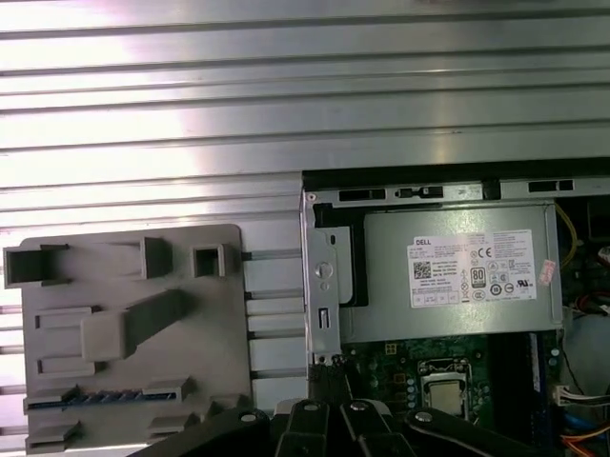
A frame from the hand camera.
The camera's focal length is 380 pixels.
Q1. Where in the image do you see any strip, and how far from the camera (in cm)? Answer in JSON.
A1. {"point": [90, 398], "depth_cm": 35.1}

Q2. In this picture, how far from the camera is the spot at pixel (145, 108)? Use cm. Answer in JSON.
A2. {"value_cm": 38.3}

